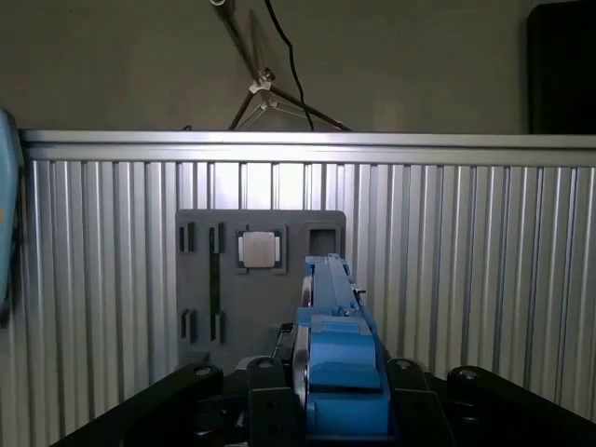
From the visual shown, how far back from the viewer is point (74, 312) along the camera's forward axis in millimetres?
463

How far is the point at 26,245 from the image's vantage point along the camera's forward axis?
456mm

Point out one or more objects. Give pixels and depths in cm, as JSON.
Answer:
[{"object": "disk", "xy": [340, 358], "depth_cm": 9.8}]

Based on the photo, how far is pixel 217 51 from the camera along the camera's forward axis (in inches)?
47.43

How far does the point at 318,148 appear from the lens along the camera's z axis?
0.44 m

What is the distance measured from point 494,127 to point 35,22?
1578 mm

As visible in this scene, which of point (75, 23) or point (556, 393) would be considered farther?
point (75, 23)

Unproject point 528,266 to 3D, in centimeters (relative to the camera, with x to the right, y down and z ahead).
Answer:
(27.9, 5.0, 44.1)

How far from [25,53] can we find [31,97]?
149mm

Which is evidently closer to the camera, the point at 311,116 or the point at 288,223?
the point at 288,223

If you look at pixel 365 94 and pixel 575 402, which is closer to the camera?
pixel 575 402

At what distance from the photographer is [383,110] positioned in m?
1.19

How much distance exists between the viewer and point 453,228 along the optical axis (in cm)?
44.3

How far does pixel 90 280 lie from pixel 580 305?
24.12 inches

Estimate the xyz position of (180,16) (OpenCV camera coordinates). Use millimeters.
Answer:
(-398, -696, 1201)

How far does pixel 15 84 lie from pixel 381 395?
63.59 inches

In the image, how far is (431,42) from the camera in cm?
117.5

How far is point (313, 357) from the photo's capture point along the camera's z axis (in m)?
0.10
